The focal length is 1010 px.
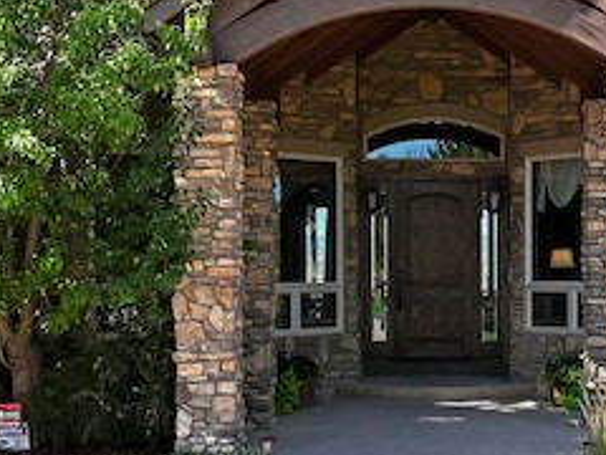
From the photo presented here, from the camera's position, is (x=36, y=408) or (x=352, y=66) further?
(x=352, y=66)

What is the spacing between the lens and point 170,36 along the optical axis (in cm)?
754

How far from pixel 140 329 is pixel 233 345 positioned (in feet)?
4.31

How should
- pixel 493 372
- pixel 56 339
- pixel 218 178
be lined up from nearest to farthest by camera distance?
pixel 218 178 → pixel 56 339 → pixel 493 372

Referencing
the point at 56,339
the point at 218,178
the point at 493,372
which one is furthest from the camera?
the point at 493,372

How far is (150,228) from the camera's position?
802 centimetres

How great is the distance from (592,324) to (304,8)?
450 centimetres

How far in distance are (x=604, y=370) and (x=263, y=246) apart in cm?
354

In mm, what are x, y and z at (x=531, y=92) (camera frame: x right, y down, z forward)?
(2595, -1534, 11247)

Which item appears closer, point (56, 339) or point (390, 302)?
point (56, 339)

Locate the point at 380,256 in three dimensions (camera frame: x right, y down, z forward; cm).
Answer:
(93, 35, 1196)

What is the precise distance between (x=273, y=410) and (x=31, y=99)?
12.9 feet

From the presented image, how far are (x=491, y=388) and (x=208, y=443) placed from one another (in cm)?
400

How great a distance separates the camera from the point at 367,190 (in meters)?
11.9

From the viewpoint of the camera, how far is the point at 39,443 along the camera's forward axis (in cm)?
909

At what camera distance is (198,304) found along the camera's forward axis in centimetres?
810

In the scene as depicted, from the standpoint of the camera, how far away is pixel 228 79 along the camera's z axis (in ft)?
26.5

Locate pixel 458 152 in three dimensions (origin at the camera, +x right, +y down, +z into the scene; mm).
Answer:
(1847, -882, 11838)

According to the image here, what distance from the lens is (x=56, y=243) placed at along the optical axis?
8122 mm

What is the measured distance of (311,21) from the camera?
7910 mm

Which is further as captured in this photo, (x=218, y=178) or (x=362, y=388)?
(x=362, y=388)

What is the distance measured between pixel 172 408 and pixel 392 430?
197cm

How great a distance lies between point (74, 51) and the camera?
7.36 meters
